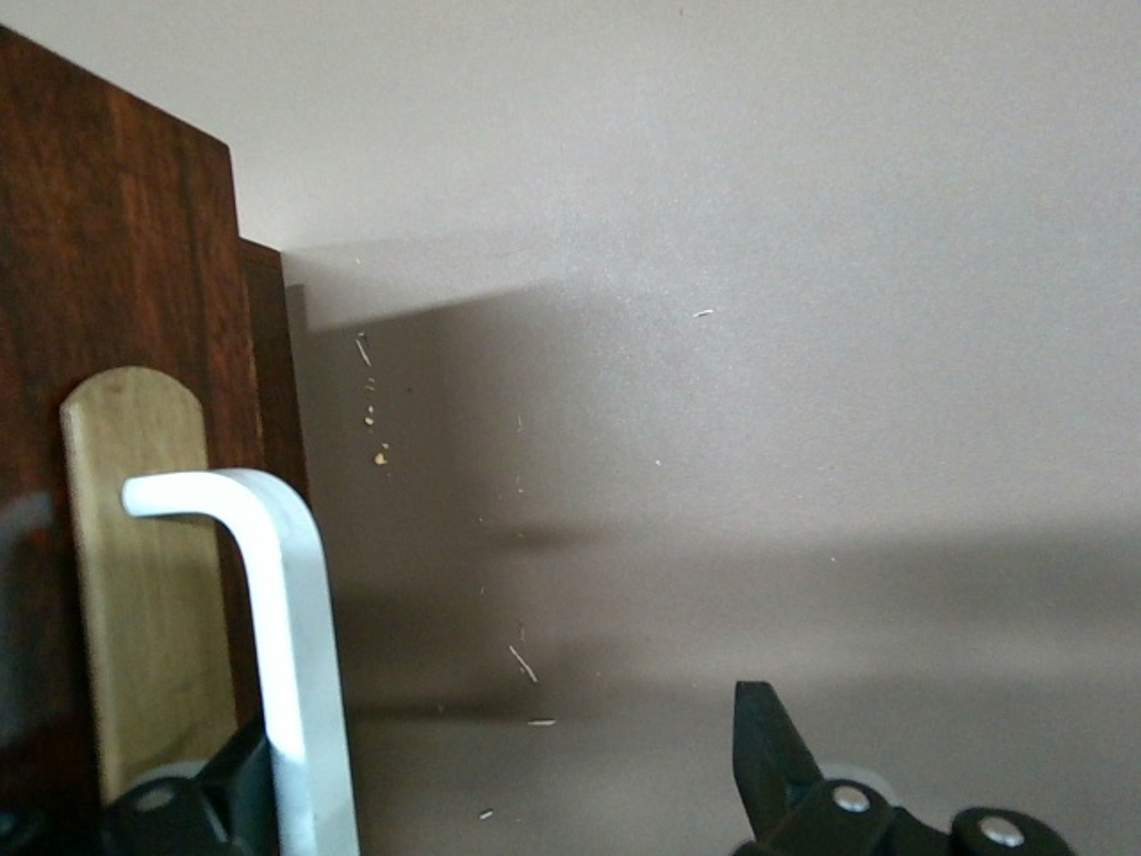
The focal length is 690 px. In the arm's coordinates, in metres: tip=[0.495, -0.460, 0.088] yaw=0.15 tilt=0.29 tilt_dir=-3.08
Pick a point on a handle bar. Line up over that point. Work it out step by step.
Handle bar: at (287, 658)
Going straight down, the gripper lands at: (624, 584)
Error right in the picture ≈ -0.027 m
Error up in the picture ≈ 0.025 m (measured parallel to the ground, though from here the point appears below the landing spot)
Picture right, in the arm's axes = (cos(yaw), sin(yaw)) = (cos(0.15), sin(0.15)) = (0.989, 0.149)
Picture up, in the arm's axes = (-sin(yaw), cos(yaw)) = (-0.149, 0.989)
Move = error right * picture right + error up * picture up = -0.027 * (0.989, 0.149) + 0.025 * (-0.149, 0.989) = (-0.030, 0.021) m
Goal = tip + move = (0.495, -0.460) + (-0.030, 0.021) = (0.465, -0.439) m
Length of the move = sqrt((-0.030)^2 + 0.021^2) = 0.037 m
Lined up before moving (within 0.02 m)? 0.037 >= 0.02, so no
